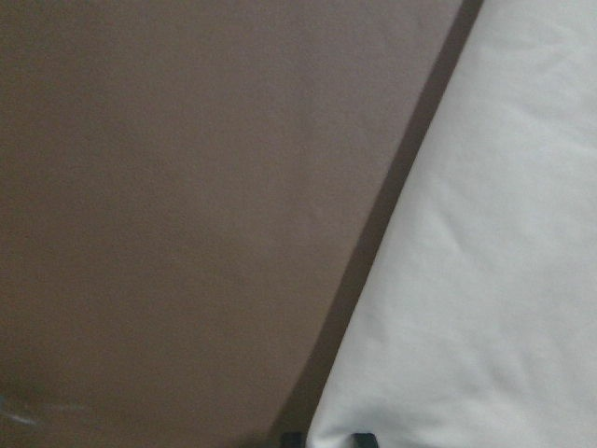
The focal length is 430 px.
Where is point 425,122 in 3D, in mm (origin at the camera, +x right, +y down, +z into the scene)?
(49, -40, 168)

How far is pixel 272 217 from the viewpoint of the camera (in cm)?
16.2

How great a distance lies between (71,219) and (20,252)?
0.021 m

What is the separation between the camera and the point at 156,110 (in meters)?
0.151

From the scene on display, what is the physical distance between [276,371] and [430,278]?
72 millimetres

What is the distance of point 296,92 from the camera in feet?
0.514

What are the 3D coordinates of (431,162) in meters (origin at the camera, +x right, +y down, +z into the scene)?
(0.052, -0.025, 0.170)

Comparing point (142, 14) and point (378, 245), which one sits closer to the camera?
point (142, 14)

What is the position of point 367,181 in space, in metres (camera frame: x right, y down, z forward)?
(0.027, -0.017, 0.168)

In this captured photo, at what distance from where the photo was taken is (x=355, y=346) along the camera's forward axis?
17.2cm

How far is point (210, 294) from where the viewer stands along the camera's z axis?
0.539 ft

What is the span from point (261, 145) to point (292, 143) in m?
0.011

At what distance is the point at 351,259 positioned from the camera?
171 mm

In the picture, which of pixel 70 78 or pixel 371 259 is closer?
pixel 70 78

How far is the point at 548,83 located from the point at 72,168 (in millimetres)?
181

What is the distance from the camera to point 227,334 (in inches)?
6.55

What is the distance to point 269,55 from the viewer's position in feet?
0.504

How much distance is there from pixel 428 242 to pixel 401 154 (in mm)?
36

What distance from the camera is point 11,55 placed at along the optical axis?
0.143 metres

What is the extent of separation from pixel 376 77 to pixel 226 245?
0.274 ft

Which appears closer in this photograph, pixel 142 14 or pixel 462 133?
pixel 142 14
